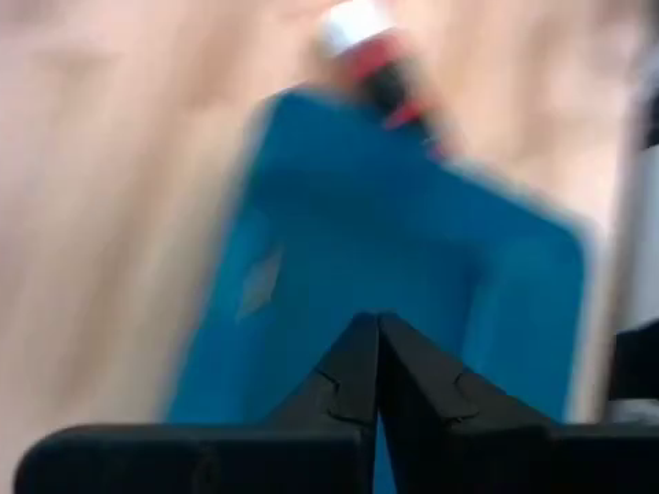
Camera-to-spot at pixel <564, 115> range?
approximately 33cm
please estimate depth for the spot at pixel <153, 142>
approximately 21cm
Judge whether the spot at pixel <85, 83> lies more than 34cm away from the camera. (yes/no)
no
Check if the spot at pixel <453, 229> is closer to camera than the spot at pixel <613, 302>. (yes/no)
yes
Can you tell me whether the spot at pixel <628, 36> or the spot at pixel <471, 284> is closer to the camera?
the spot at pixel <471, 284>
